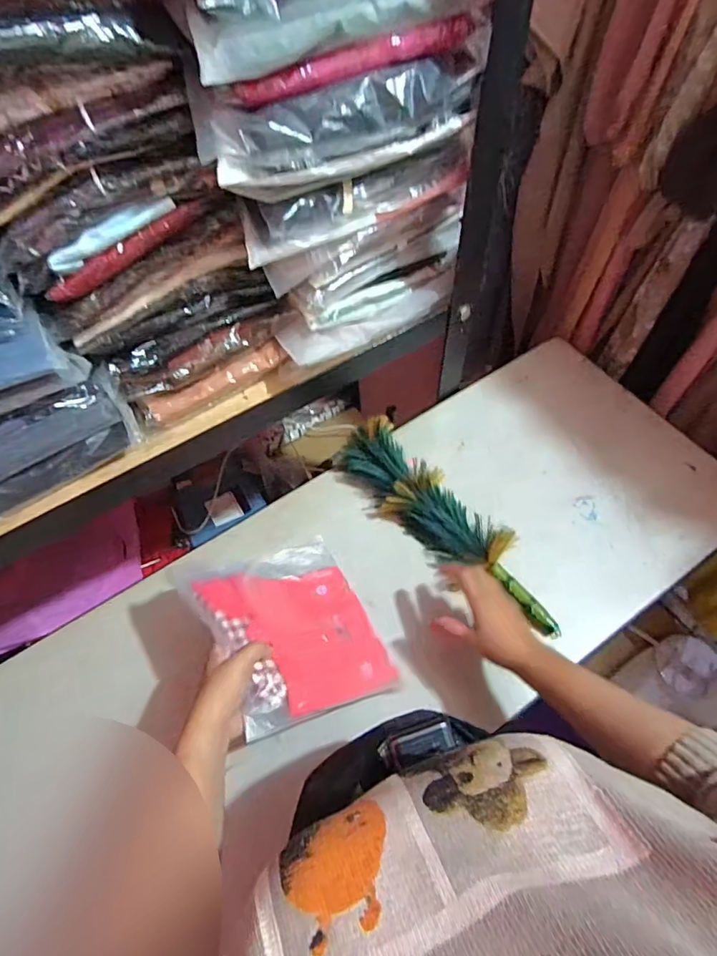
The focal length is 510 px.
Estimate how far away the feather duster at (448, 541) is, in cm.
76.3
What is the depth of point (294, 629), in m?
0.626
